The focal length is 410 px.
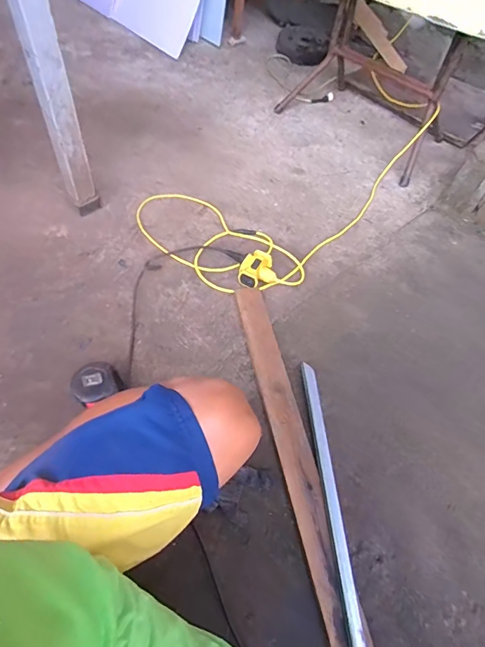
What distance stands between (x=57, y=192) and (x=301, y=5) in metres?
1.327

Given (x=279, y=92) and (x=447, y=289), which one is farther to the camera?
(x=279, y=92)

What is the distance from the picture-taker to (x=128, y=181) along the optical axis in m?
1.118

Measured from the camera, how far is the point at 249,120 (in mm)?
1340

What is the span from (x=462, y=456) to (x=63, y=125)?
103.5cm

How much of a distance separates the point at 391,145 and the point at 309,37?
604mm

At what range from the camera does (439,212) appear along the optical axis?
1.155 metres

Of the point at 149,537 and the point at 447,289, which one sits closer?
the point at 149,537

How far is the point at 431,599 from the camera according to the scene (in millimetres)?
637

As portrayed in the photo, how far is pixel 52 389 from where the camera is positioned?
2.525 feet

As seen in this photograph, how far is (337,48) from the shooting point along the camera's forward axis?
4.050ft

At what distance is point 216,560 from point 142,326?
0.463 m

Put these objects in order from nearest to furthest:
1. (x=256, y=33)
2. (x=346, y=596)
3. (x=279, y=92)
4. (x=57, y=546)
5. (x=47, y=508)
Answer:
(x=57, y=546)
(x=47, y=508)
(x=346, y=596)
(x=279, y=92)
(x=256, y=33)

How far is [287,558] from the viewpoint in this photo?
648 mm

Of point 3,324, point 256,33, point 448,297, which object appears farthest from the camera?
point 256,33

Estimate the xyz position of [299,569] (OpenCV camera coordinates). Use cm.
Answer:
(8.9, 38.6, 63.8)

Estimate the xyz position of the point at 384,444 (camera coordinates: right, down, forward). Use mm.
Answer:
(269, 229, 771)

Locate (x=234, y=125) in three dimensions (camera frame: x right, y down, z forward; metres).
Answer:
(-0.026, -0.644, 1.320)

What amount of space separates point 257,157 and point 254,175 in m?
0.092

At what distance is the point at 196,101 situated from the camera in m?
1.370

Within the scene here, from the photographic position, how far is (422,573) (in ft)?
2.147

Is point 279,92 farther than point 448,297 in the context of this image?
Yes

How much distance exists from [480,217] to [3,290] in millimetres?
1214
